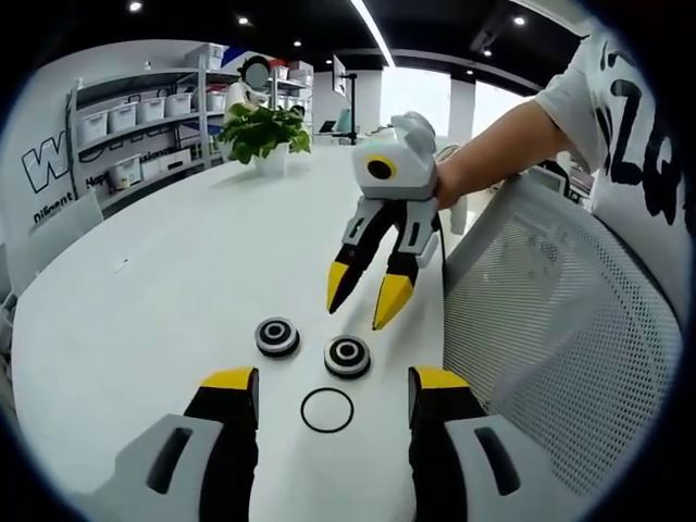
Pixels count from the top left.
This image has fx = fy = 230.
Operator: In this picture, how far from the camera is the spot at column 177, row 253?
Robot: 0.354 m
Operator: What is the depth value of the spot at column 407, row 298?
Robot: 0.188 m
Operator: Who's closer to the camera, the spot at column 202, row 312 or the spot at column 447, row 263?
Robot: the spot at column 202, row 312
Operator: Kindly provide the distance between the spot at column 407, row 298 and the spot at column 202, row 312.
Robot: 0.239 m
